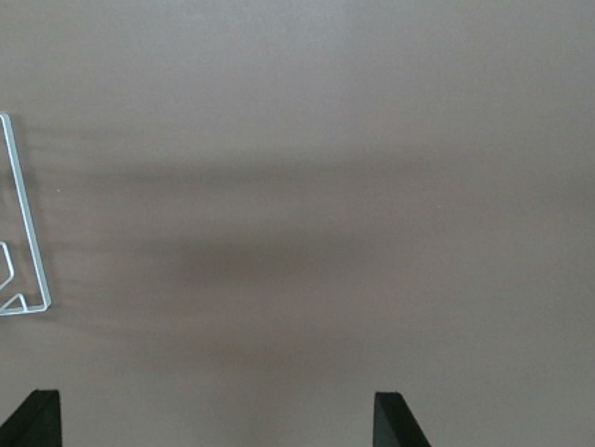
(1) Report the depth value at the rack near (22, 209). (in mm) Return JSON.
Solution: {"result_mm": 573}
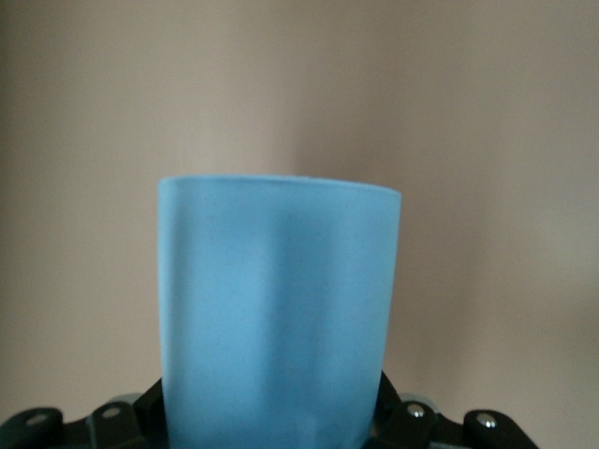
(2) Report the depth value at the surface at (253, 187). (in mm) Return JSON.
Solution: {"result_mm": 103}
